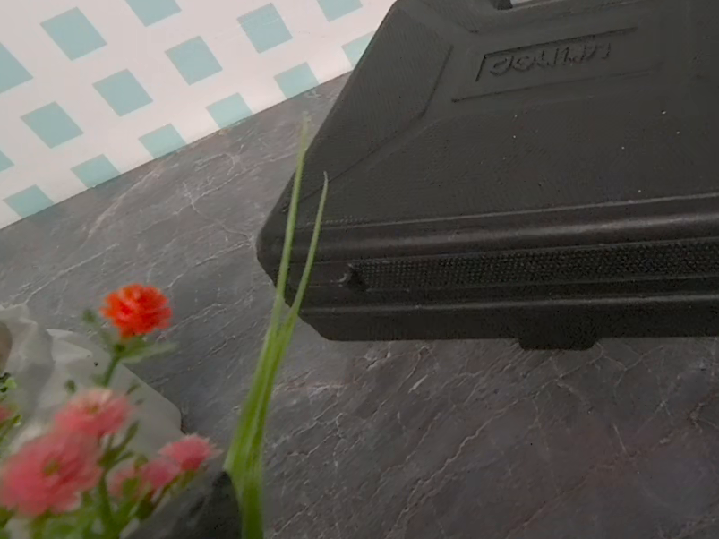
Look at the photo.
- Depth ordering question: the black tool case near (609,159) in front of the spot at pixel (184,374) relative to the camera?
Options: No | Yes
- Yes
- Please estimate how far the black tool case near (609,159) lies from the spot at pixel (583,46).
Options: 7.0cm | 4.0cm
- 7.0cm
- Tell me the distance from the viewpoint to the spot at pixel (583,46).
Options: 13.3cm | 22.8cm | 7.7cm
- 22.8cm
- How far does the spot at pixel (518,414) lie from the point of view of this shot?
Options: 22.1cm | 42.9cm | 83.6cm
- 22.1cm
